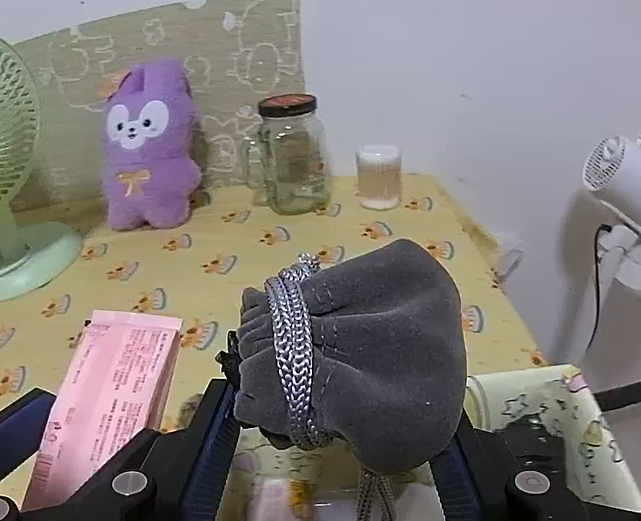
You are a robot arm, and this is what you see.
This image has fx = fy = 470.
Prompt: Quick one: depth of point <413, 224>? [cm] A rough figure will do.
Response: 55 centimeters

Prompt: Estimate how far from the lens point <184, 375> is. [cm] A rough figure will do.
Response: 36 centimeters

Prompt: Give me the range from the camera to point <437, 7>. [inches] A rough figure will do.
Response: 23 inches

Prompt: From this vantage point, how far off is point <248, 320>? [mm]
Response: 104 millimeters

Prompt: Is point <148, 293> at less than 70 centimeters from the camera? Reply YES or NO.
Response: YES

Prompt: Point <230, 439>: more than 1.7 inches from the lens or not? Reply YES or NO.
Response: YES

